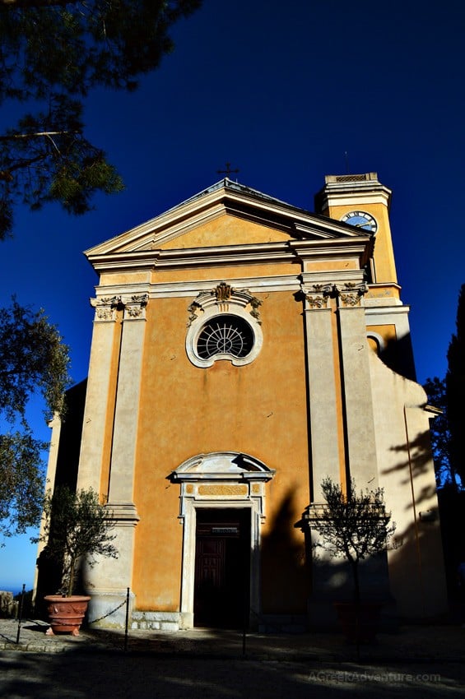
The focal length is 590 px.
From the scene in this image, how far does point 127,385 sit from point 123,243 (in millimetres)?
4061

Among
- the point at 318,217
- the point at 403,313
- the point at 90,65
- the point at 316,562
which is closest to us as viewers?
the point at 90,65

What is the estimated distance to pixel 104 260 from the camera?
15578 millimetres

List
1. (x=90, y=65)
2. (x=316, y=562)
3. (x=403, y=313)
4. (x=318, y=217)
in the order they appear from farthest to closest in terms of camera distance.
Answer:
(x=403, y=313)
(x=318, y=217)
(x=316, y=562)
(x=90, y=65)

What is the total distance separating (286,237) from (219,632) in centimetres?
945

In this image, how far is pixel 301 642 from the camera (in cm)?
1018

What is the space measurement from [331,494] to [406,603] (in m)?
3.71

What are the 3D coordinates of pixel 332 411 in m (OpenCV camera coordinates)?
(2.25, 1.40, 13.21)

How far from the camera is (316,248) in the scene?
14641 millimetres

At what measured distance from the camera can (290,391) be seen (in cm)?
1360

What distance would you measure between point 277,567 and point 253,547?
25.5 inches

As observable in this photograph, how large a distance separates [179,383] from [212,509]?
10.1 ft

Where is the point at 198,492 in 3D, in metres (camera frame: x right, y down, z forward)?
(-0.75, 3.17, 13.01)

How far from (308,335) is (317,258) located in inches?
81.8

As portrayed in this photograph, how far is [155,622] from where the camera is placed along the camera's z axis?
39.7 ft

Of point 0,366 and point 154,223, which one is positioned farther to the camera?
point 154,223

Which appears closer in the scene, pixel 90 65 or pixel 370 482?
pixel 90 65

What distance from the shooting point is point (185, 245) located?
15758 mm

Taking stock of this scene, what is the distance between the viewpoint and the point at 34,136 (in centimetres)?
849

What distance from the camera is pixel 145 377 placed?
47.3ft

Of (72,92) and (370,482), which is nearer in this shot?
(72,92)

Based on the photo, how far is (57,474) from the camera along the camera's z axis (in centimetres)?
1534

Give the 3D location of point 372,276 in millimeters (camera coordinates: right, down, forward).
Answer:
(5341, -2781, 22344)
